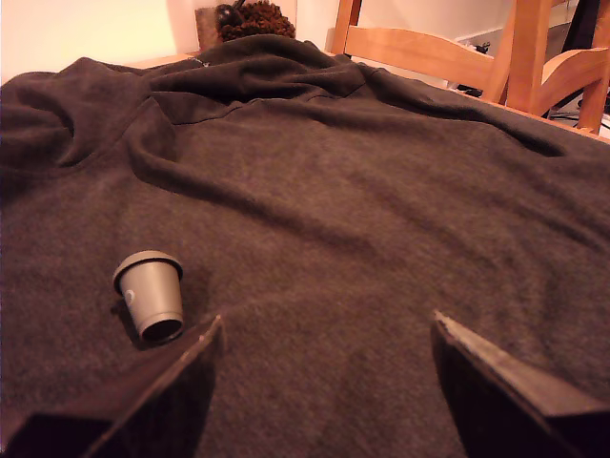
closest to lens, the spot at pixel <457, 434> or the capsule seen at <152, 295> - The spot at pixel <457, 434>.
the spot at pixel <360, 71> distance to camera - 20.6 inches.
the spot at pixel <93, 417> z distance from camera - 3.0 inches.
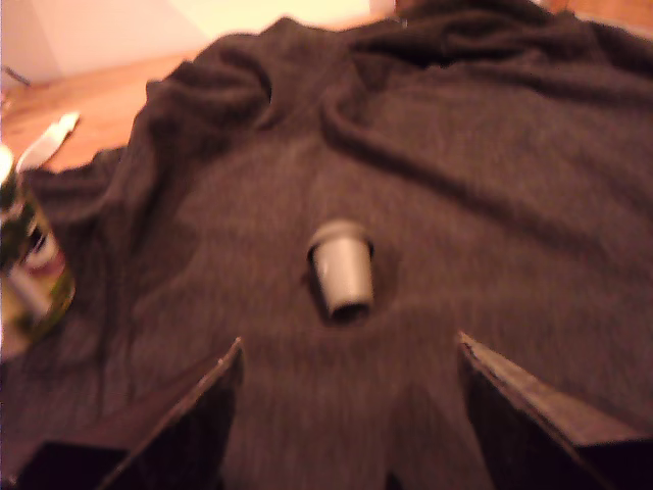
the cup seen at <31, 276> distance to camera - 8.5 inches.
the capsule seen at <341, 266> z distance from camera - 8.6 inches.
